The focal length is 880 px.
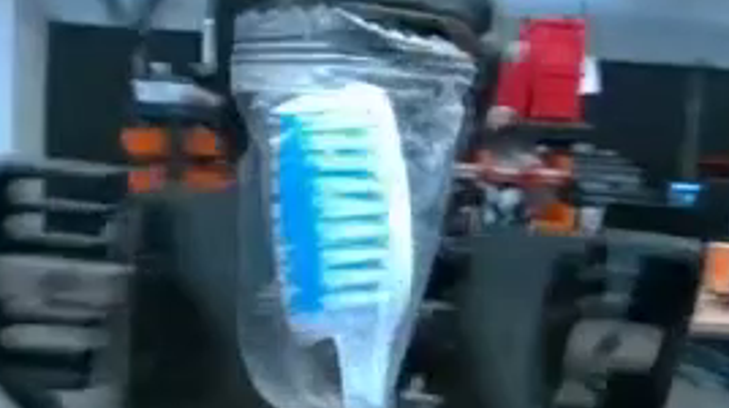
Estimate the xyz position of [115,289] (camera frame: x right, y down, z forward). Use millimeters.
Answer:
(-59, 20, 202)

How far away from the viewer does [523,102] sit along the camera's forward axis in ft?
7.600

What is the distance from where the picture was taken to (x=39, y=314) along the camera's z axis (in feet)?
0.690

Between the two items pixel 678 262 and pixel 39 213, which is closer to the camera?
pixel 39 213

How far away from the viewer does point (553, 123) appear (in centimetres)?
230.9

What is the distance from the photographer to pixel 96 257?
0.211 m

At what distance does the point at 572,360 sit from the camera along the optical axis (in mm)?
235

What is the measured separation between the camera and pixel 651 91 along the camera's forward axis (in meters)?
4.814

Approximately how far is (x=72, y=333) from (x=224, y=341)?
47 mm

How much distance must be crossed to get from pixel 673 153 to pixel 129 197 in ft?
16.061

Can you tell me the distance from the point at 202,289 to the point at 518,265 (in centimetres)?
7.5

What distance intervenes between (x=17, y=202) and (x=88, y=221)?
0.019 meters

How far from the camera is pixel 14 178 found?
0.699 ft

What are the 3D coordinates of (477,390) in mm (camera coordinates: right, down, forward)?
(23, 39, 182)

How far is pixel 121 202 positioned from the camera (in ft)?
0.688

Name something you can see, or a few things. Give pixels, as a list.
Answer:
- wrapped toothbrush [338, 248]
